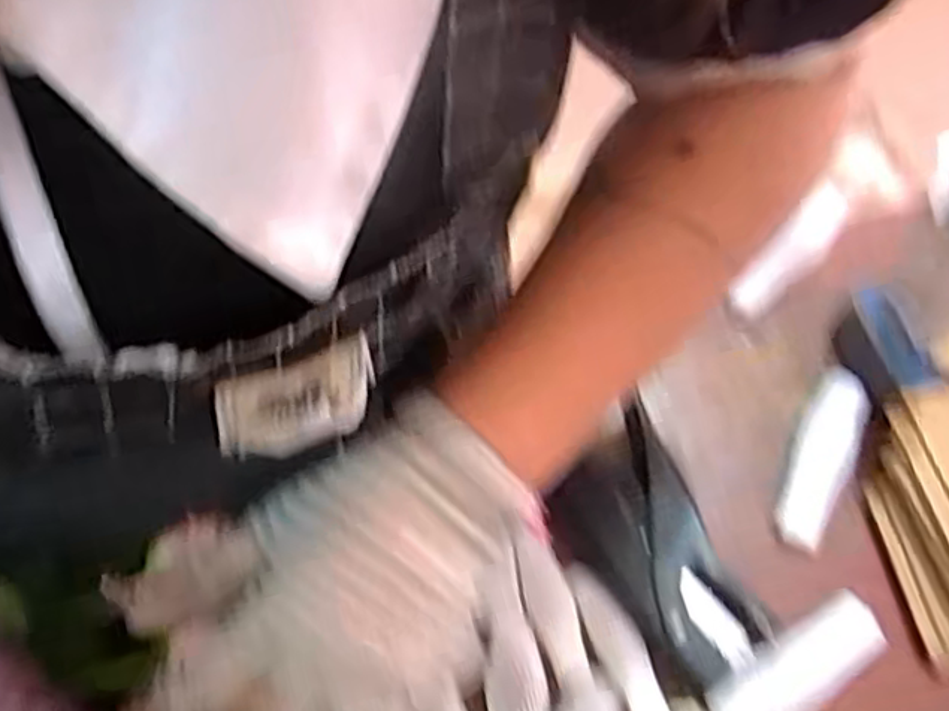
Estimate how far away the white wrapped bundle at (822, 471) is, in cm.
45.6
